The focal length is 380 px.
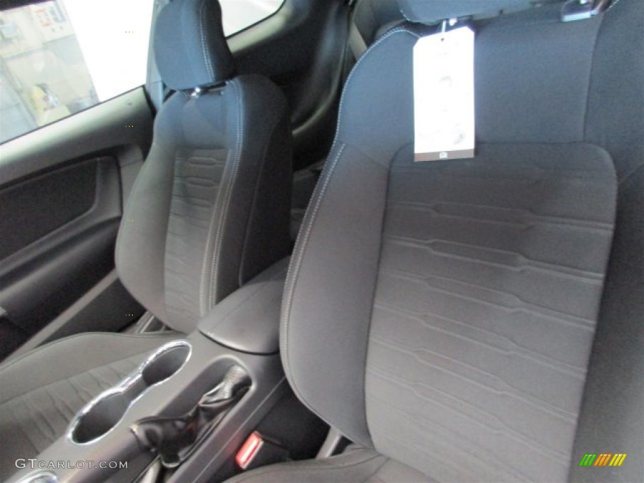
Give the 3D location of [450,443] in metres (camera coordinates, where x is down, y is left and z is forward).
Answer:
(0.34, -0.22, 0.65)

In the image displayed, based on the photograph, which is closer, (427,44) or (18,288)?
(427,44)

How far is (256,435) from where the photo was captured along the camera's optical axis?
29.2 inches

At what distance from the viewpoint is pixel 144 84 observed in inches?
60.5

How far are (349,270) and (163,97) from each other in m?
1.19

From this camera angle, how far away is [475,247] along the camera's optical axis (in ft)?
1.93

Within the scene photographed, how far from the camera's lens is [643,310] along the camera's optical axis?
464 millimetres

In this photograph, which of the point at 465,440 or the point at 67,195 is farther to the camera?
the point at 67,195

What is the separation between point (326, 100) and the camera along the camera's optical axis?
167 centimetres

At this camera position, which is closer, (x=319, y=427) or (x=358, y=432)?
(x=358, y=432)

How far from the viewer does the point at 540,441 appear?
55cm

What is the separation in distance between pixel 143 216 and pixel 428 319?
941 millimetres

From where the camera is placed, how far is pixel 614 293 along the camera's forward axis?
49cm

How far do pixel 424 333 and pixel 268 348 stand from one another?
31 centimetres

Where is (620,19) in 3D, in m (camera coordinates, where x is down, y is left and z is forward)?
(-0.26, -0.35, 0.45)

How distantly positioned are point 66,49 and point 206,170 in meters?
0.89

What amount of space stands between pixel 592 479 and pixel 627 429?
11 cm

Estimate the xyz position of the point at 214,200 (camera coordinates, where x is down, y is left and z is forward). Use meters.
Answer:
(-0.11, 0.28, 1.01)

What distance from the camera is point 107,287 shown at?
138cm

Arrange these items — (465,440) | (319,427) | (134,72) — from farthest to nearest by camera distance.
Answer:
1. (134,72)
2. (319,427)
3. (465,440)

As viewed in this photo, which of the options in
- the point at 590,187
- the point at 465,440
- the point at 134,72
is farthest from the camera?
the point at 134,72

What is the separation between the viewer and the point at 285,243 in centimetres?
112

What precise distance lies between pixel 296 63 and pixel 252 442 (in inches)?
57.1
